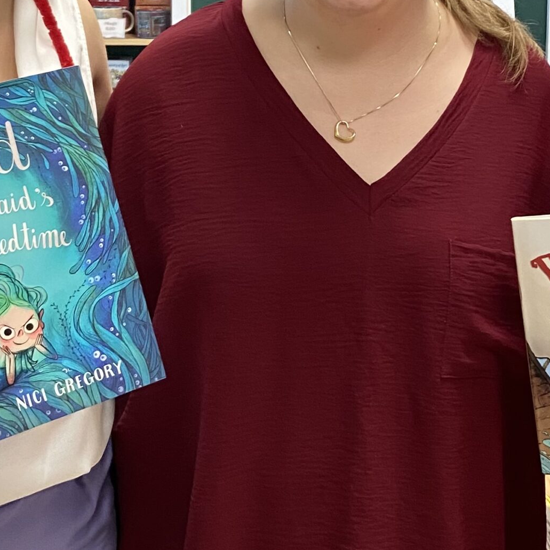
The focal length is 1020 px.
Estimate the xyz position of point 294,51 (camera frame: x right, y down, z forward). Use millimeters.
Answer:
(24, -284, 1276)

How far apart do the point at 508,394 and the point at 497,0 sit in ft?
11.3

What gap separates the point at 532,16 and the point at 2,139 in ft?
13.0

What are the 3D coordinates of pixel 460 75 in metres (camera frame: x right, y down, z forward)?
(0.24, -0.25, 1.26)

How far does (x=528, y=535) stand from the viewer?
1.35 meters

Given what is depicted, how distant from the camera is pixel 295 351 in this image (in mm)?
1227

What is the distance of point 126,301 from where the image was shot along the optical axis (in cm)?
114

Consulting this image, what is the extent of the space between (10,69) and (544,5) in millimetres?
3822

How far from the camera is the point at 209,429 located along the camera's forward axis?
126 centimetres

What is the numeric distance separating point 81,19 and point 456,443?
0.74 metres

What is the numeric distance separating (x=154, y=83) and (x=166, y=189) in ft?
0.46

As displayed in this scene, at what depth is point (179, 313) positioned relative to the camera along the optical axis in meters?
1.26

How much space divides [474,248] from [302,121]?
0.83ft

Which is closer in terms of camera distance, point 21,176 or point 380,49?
point 21,176

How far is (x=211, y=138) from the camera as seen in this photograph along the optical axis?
1.24 meters

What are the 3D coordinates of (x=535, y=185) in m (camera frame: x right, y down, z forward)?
(0.32, -0.11, 1.24)

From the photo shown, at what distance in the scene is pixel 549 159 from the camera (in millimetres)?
1248

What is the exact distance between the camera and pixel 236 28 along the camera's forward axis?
127cm

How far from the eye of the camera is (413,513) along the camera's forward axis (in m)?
1.26
